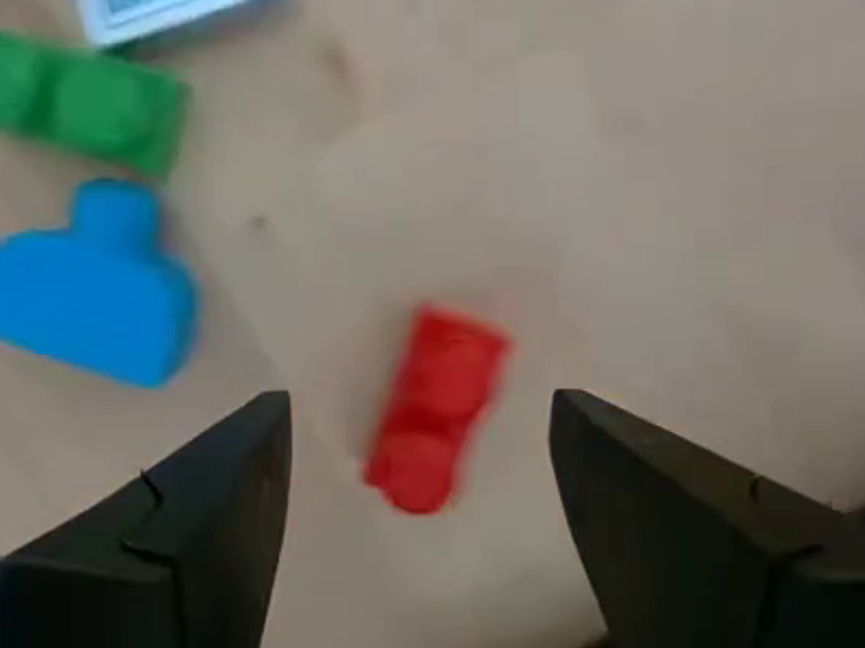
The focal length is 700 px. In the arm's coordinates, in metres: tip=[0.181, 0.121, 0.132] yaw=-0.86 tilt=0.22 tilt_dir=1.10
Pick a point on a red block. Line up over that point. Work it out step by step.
Red block: at (457, 351)
Where the gripper would land: (415, 292)
Gap right in the image ≈ 0.014 m
Gap up in the image ≈ -0.015 m
Image right, in the arm's axes = (cos(yaw), sin(yaw)) = (cos(-0.86), sin(-0.86)) = (0.652, -0.758)
Image up, in the arm's axes = (-sin(yaw), cos(yaw)) = (0.758, 0.652)
Move = gap right * image right + gap up * image up = 0.014 * (0.652, -0.758) + (-0.015) * (0.758, 0.652) = (-0.002, -0.020) m
Target = tip + move = (0.181, 0.121) + (-0.002, -0.020) = (0.179, 0.101) m
Length of the move = sqrt((-0.002)^2 + (-0.020)^2) = 0.02010 m
Already lined up (within 0.02 m)? 0.02010 >= 0.02, so no
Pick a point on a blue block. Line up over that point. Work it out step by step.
Blue block: at (85, 297)
Where the gripper would land: (415, 292)
Gap right in the image ≈ -0.100 m
Gap up in the image ≈ 0.003 m
Image right, in the arm's axes = (cos(yaw), sin(yaw)) = (cos(-0.86), sin(-0.86)) = (0.652, -0.758)
Image up, in the arm's axes = (-sin(yaw), cos(yaw)) = (0.758, 0.652)
Move = gap right * image right + gap up * image up = -0.100 * (0.652, -0.758) + 0.003 * (0.758, 0.652) = (-0.063, 0.078) m
Target = tip + move = (0.181, 0.121) + (-0.063, 0.078) = (0.118, 0.199) m
Length of the move = sqrt((-0.063)^2 + 0.078^2) = 0.100 m
Already lined up (within 0.02 m)? 0.100 >= 0.02, so no
